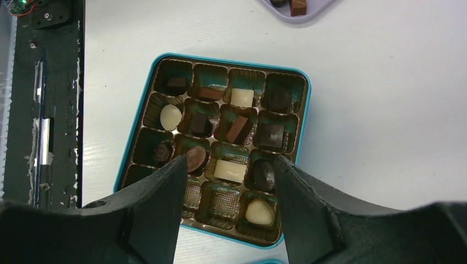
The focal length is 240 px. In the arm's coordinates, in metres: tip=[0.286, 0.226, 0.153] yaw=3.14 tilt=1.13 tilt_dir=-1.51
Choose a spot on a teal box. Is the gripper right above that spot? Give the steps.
Teal box: pixel (185, 75)
Where the gripper would land: (244, 172)
Error right in the image ≈ -0.070 m
Error up in the image ≈ 0.120 m
Image right, in the arm's axes = (cos(yaw), sin(yaw)) = (cos(3.14), sin(3.14)) = (-1.000, 0.002)
Image up, in the arm's axes = (-sin(yaw), cos(yaw)) = (-0.002, -1.000)
Move = error right * image right + error up * image up = -0.070 * (-1.000, 0.002) + 0.120 * (-0.002, -1.000) = (0.070, -0.120) m
New position = tip + move = (0.286, 0.226) + (0.070, -0.120) = (0.356, 0.106) m
Distance to move = sqrt(0.070^2 + (-0.120)^2) = 0.139 m
Lined up (within 0.02 m)? 0.139 >= 0.02, so no
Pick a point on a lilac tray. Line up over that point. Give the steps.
Lilac tray: pixel (313, 11)
Where the gripper would land: (244, 172)
Error right in the image ≈ 0.096 m
Error up in the image ≈ 0.218 m
Image right, in the arm's axes = (cos(yaw), sin(yaw)) = (cos(3.14), sin(3.14)) = (-1.000, 0.002)
Image up, in the arm's axes = (-sin(yaw), cos(yaw)) = (-0.002, -1.000)
Move = error right * image right + error up * image up = 0.096 * (-1.000, 0.002) + 0.218 * (-0.002, -1.000) = (-0.096, -0.218) m
New position = tip + move = (0.286, 0.226) + (-0.096, -0.218) = (0.190, 0.008) m
Distance to move = sqrt((-0.096)^2 + (-0.218)^2) = 0.238 m
Already lined up (within 0.02 m)? 0.238 >= 0.02, so no
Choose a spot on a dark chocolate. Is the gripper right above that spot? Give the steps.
Dark chocolate: pixel (242, 125)
Where the gripper would land: (244, 172)
Error right in the image ≈ -0.002 m
Error up in the image ≈ 0.055 m
Image right, in the arm's axes = (cos(yaw), sin(yaw)) = (cos(3.14), sin(3.14)) = (-1.000, 0.002)
Image up, in the arm's axes = (-sin(yaw), cos(yaw)) = (-0.002, -1.000)
Move = error right * image right + error up * image up = -0.002 * (-1.000, 0.002) + 0.055 * (-0.002, -1.000) = (0.002, -0.055) m
New position = tip + move = (0.286, 0.226) + (0.002, -0.055) = (0.288, 0.171) m
Distance to move = sqrt(0.002^2 + (-0.055)^2) = 0.055 m
Lined up (within 0.02 m)? 0.055 >= 0.02, so no
